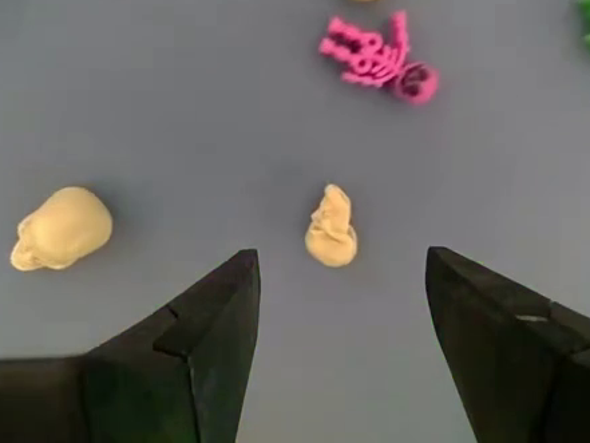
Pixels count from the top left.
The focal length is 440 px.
Any idea how wide the cream skull at (66, 229) is? Reply in plain English.
Answer:
The true width of the cream skull at (66, 229) is 1.8 centimeters.
Depth reading at the cream skull at (66, 229)? Reply in plain English.
Answer:
The cream skull at (66, 229) sits 12.1 centimeters from the camera.
Please determine how far apart the cream skull at (66, 229) and the pink skeleton at (377, 67) are. Reply in plain English.
Answer:
From the cream skull at (66, 229) to the pink skeleton at (377, 67) it is 9.7 centimeters.
How far from the camera would you say the pink skeleton at (377, 67) is? Reply in plain English.
Answer:
The distance from the camera to the pink skeleton at (377, 67) comes out to 12.0 centimeters.
How long is the cream skull at (66, 229), as best you can tell? Reply in plain English.
Answer:
Taking its longest dimension, the cream skull at (66, 229) measures about 3.3 centimeters.
